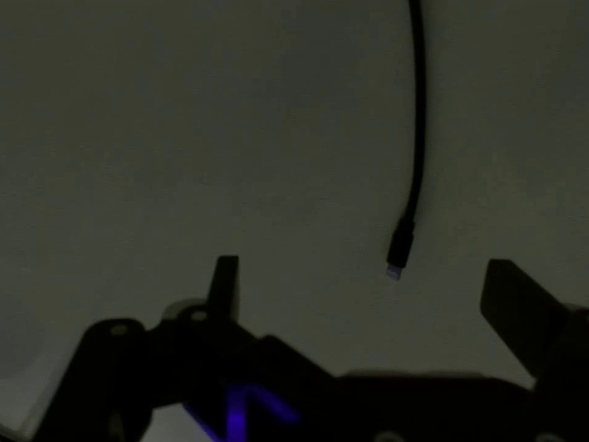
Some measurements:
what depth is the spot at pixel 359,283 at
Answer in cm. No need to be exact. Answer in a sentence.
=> The camera is separated from the spot at pixel 359,283 by 21 cm.
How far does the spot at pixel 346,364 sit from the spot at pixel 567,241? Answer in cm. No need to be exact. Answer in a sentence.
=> The distance from the spot at pixel 567,241 to the spot at pixel 346,364 is 12 cm.
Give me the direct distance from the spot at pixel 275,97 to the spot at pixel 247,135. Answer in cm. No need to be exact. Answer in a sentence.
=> The direct distance between the spot at pixel 275,97 and the spot at pixel 247,135 works out to 2 cm.
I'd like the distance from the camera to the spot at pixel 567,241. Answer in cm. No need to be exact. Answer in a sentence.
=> In this image, the depth of the spot at pixel 567,241 is roughly 21 cm.
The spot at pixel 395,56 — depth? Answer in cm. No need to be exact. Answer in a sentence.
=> Measured from the camera, the spot at pixel 395,56 is 17 cm away.
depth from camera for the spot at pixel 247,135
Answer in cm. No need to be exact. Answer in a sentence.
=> The spot at pixel 247,135 has a depth from the camera of 18 cm.
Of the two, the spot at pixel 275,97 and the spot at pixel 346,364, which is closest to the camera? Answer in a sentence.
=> Between the spot at pixel 275,97 and the spot at pixel 346,364, the one that comes first in depth is the spot at pixel 275,97.
